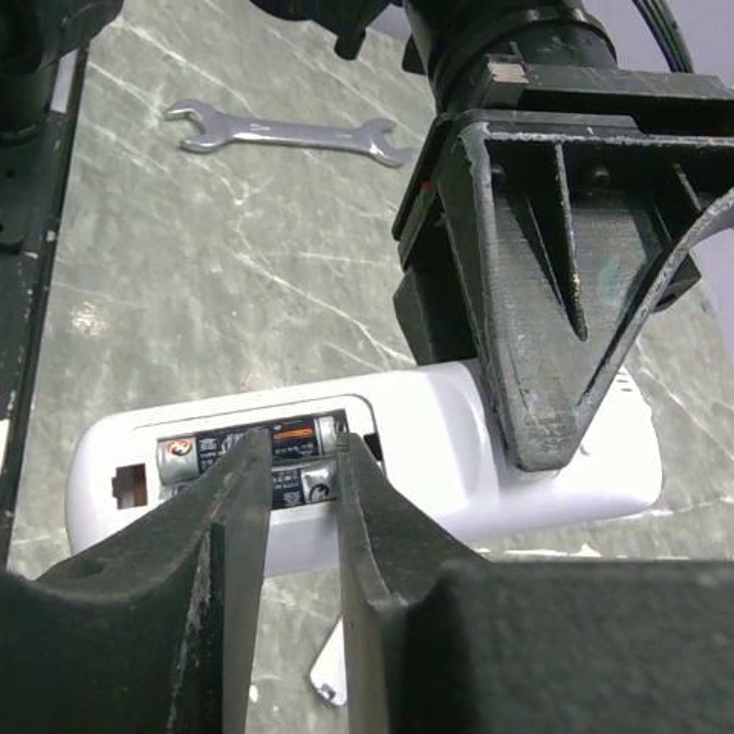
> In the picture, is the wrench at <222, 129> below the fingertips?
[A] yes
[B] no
[B] no
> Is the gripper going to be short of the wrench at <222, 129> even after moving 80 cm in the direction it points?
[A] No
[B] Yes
[A] No
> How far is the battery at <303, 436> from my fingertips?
0.1 in
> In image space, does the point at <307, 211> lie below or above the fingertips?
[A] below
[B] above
[B] above
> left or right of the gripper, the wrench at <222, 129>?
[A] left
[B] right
[A] left
